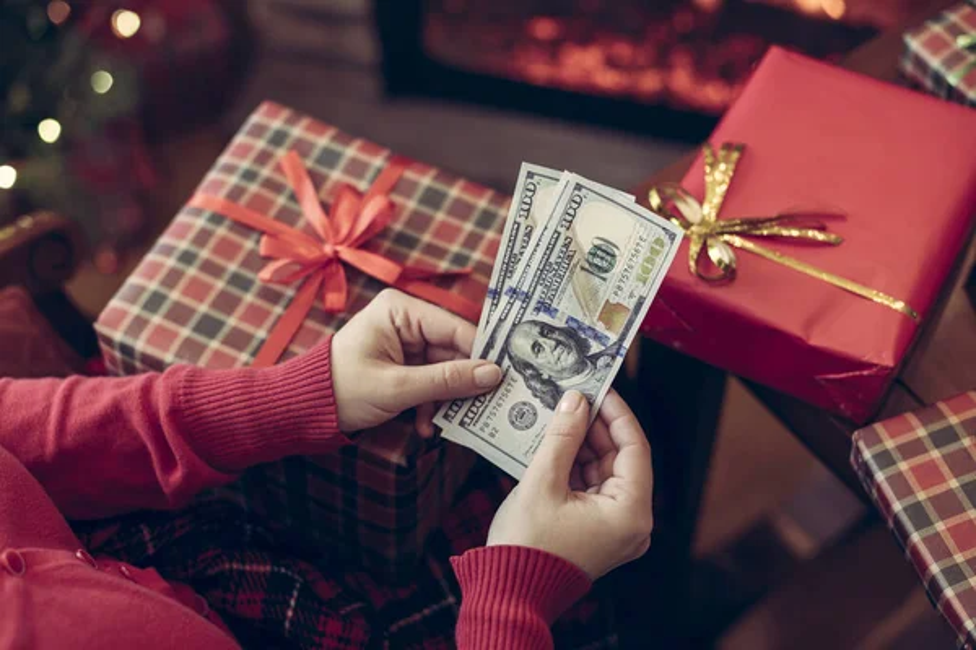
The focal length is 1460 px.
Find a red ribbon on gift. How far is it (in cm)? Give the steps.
Pixel: (332, 249)
Edge pixels: (189, 203), (469, 272)
Size in pixels = sqrt((469 - 189)^2 + (272 - 203)^2) = 288 px
True size ≈ 18.3 cm
Depth = focal length * true size / size in pixels = 1460 * 18.3 / 288 = 92.8 cm
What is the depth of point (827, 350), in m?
0.836
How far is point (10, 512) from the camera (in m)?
0.792
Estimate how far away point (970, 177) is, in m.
0.879
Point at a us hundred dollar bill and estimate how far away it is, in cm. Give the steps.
Pixel: (565, 320)
Edge pixels: (483, 454), (636, 207)
Size in pixels = sqrt((636 - 483)^2 + (454 - 207)^2) = 291 px
True size ≈ 16.5 cm
Depth = focal length * true size / size in pixels = 1460 * 16.5 / 291 = 82.8 cm
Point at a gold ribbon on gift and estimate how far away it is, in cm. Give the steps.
Pixel: (736, 231)
Edge pixels: (651, 189), (918, 316)
Size in pixels = sqrt((918 - 651)^2 + (316 - 189)^2) = 296 px
True size ≈ 17.5 cm
Depth = focal length * true size / size in pixels = 1460 * 17.5 / 296 = 86.3 cm
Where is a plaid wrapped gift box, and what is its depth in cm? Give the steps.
Pixel: (243, 314)
Edge pixels: (249, 119), (379, 567)
Size in pixels = sqrt((379 - 249)^2 + (567 - 119)^2) = 466 px
True size ≈ 29.6 cm
Depth = focal length * true size / size in pixels = 1460 * 29.6 / 466 = 92.7 cm
